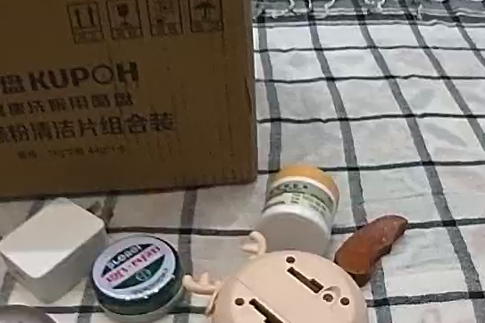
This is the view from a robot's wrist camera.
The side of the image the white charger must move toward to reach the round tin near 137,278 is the right.
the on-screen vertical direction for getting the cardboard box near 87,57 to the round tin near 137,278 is down
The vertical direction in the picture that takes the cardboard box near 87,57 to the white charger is down.
